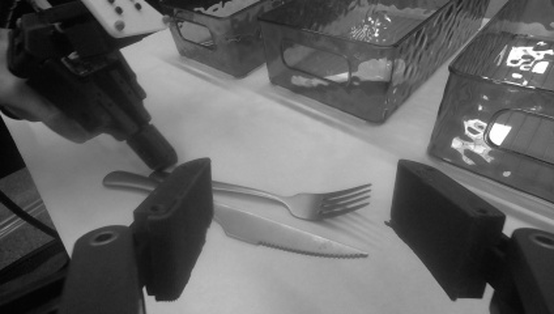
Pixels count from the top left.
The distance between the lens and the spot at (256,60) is 367 mm.
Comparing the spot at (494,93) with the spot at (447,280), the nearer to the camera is the spot at (447,280).
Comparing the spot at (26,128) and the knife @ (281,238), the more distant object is the spot at (26,128).
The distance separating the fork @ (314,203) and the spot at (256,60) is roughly 227 mm.
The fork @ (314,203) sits 214 mm from the camera.
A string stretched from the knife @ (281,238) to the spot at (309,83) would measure 168 mm.
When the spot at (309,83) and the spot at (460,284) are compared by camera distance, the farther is the spot at (309,83).
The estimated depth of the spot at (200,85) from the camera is 363 mm.
